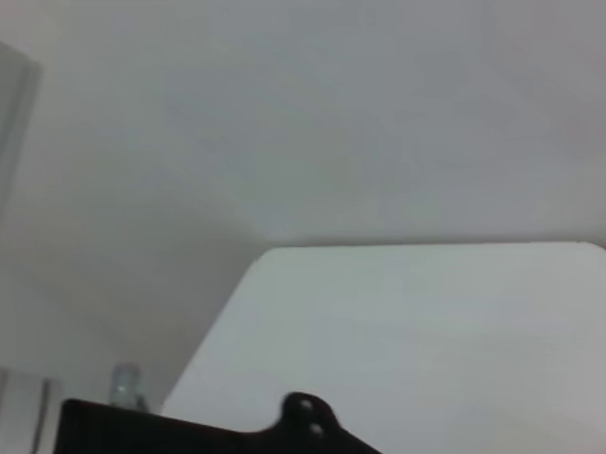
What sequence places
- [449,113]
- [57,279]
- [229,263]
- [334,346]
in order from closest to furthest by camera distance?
[449,113]
[334,346]
[229,263]
[57,279]

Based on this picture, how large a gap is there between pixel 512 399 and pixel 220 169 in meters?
0.312

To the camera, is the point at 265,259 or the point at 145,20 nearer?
the point at 145,20

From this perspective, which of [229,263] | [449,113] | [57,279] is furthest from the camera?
[57,279]

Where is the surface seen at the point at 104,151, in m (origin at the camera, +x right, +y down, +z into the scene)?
(-0.178, -0.068, 0.778)

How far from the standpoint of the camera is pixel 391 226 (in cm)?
65.1

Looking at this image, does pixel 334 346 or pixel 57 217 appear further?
pixel 57 217

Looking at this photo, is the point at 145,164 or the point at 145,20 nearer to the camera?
the point at 145,20

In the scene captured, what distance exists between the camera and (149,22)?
0.574 meters

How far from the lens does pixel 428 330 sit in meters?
0.589

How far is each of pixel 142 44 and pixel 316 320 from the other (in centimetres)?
25.4

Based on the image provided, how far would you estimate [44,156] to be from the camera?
840 mm

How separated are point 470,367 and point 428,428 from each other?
0.145ft

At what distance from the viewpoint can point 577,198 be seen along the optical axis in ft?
1.669

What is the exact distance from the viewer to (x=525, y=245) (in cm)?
57.4

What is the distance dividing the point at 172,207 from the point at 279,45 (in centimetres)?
31.8

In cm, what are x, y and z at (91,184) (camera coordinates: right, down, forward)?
(-20.6, -4.2, 84.7)

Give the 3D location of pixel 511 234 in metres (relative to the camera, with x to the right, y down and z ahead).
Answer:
(0.135, 0.005, 0.577)

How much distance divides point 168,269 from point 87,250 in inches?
5.27

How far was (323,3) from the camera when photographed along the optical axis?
1.543 feet

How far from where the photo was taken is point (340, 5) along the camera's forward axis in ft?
1.520

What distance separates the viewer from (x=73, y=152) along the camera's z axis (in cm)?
80.9

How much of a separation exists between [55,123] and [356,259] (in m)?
0.299
